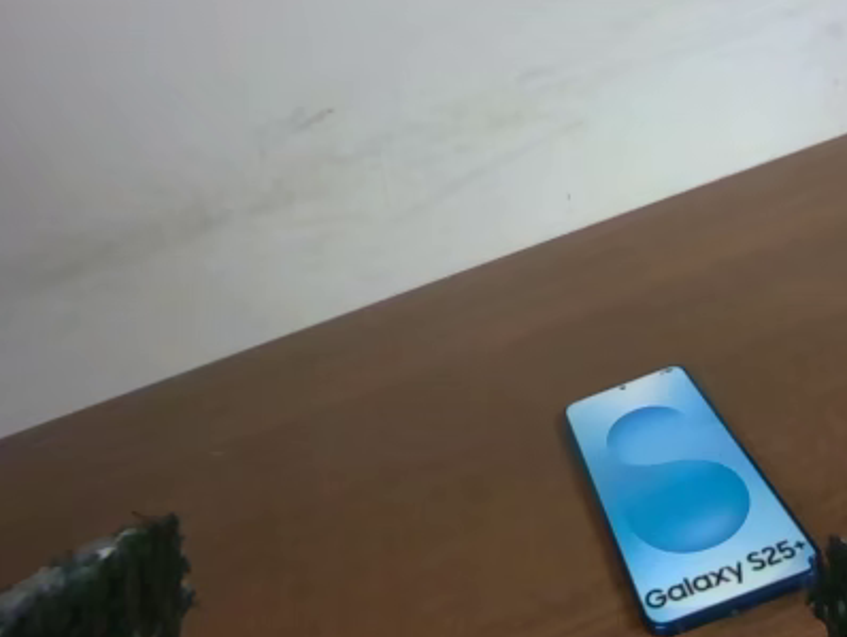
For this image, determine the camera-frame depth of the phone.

11.7 inches

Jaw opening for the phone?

2.9 inches

